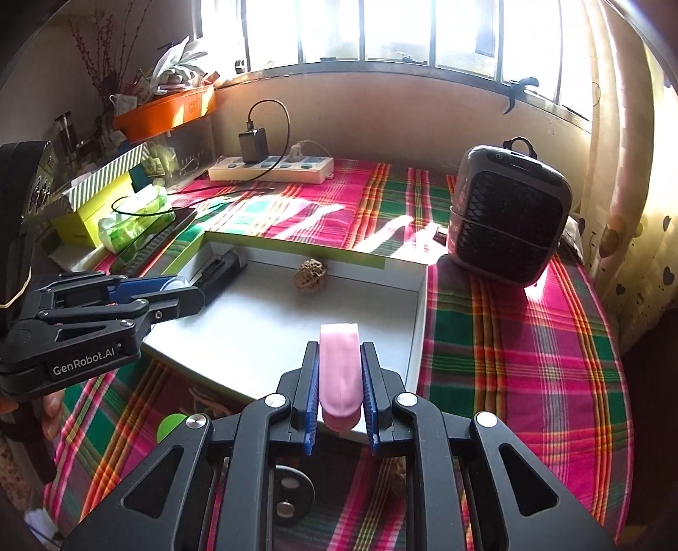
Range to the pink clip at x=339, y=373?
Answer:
0.101 m
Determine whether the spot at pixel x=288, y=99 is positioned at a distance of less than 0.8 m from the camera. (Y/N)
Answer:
Y
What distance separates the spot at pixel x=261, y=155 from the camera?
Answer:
0.444 m
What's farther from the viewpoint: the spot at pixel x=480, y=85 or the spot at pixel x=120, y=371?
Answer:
the spot at pixel x=480, y=85
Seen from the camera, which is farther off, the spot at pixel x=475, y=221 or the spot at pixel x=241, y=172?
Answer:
the spot at pixel x=241, y=172
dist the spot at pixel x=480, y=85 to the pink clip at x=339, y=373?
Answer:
0.547 m
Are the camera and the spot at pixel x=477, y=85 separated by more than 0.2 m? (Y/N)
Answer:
Y
